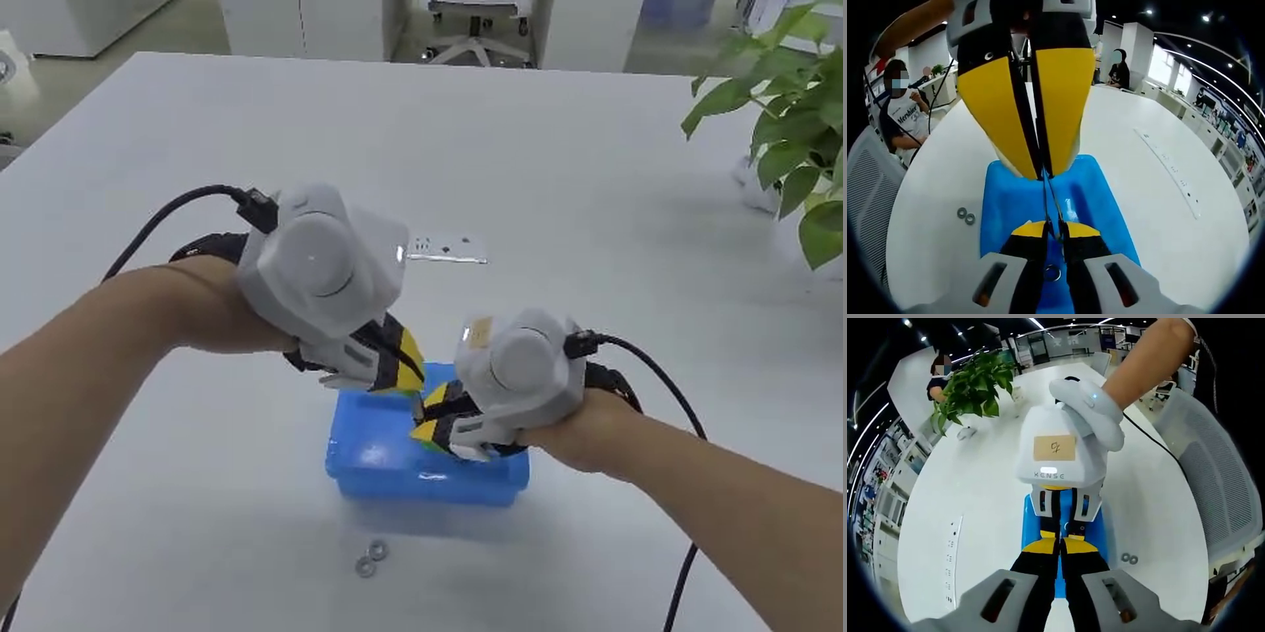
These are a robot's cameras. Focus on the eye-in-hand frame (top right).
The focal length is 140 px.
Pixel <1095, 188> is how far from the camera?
0.149 m.
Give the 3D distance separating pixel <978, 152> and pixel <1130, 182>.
0.270 m.
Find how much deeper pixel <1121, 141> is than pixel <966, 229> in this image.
0.165 m.
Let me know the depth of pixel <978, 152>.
0.222 m.
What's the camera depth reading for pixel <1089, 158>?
0.160 m.
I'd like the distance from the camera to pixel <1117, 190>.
0.194 m.
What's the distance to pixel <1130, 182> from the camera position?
0.207 m.
